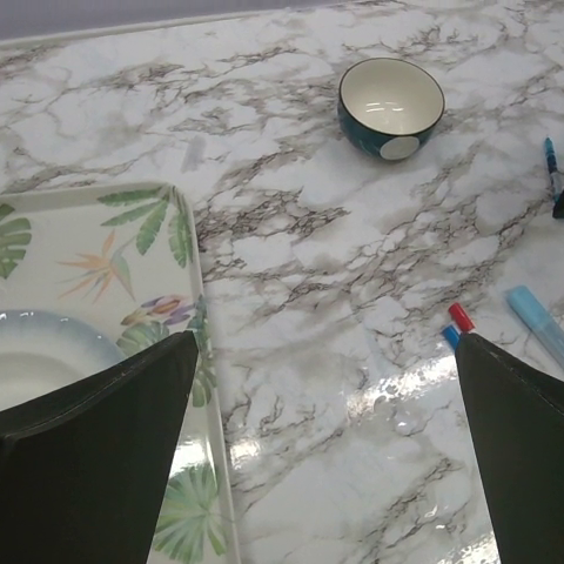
- What forward distance along the tool axis separates the fingertips from the dark blue mug? Answer in cm. Reply in plain English.
- Ignoring sideways offset, the dark blue mug is ahead of the fingertips along the gripper's axis by 41.6 cm.
- Compared with the jaws, is the rectangular leaf-print tray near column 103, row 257 on the left or the right? Reply in plain English.
- The side of the gripper that the rectangular leaf-print tray is on is the left.
- Would you say the dark blue mug is left or right of the gripper? Reply in plain English.
- In the photo, the dark blue mug is found to the right of the gripper.
- Which way is the white plate near column 26, row 355, left or right of the gripper jaws? Reply in plain English.
- With respect to the fingers, the white plate near column 26, row 355 is located on the left.
- From the fingertips, how far forward (along the gripper axis) is the white plate near column 26, row 355? Answer in cm. Reply in plain English.
- Moving straight along its axis, the tool tip reaches the level of the white plate near column 26, row 355 after 10.1 cm.
